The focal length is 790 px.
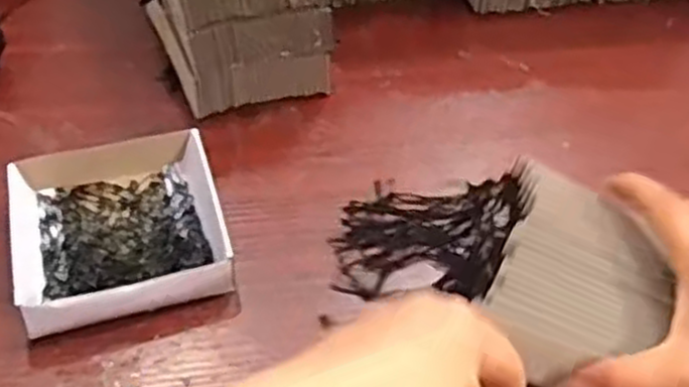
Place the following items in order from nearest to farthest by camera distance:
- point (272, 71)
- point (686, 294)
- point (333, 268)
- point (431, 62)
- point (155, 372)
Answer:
1. point (686, 294)
2. point (155, 372)
3. point (333, 268)
4. point (272, 71)
5. point (431, 62)

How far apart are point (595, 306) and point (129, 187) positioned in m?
0.258

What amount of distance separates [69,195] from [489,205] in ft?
0.770

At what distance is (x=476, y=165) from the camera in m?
0.491

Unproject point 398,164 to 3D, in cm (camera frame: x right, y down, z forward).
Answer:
(3.2, -1.8, 48.6)

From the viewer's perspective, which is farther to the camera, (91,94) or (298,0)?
(91,94)

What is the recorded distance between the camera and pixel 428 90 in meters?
0.530

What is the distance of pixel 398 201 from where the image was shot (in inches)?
17.98

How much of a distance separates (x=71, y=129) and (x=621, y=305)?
0.329 meters

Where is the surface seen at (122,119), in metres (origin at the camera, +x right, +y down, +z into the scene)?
(-0.141, -0.047, 0.495)

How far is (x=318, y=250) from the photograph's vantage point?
1.422ft

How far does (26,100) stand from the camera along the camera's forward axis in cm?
49.4

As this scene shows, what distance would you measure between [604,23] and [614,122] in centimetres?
10.6

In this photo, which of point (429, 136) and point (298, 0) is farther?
point (429, 136)

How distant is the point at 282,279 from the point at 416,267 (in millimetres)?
71

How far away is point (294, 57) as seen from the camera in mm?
485

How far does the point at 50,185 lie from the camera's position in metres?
0.445

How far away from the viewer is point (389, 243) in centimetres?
43.7

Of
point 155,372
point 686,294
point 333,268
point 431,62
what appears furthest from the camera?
point 431,62

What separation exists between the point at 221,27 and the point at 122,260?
142mm

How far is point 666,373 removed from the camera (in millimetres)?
323

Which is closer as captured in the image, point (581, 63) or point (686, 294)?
point (686, 294)

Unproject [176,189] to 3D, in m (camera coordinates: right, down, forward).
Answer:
(-0.096, -0.002, 0.453)
